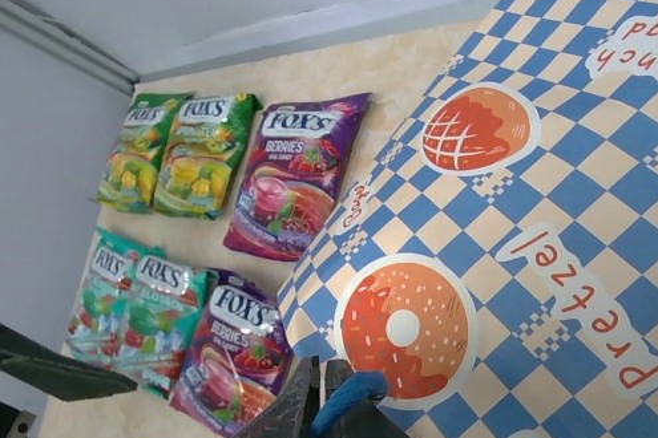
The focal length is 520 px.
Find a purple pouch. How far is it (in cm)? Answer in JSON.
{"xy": [303, 142], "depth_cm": 47.3}
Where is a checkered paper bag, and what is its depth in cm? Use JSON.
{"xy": [543, 260], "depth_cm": 15.2}
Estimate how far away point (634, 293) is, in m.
0.14
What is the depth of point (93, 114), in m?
0.79
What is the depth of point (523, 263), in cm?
15.5
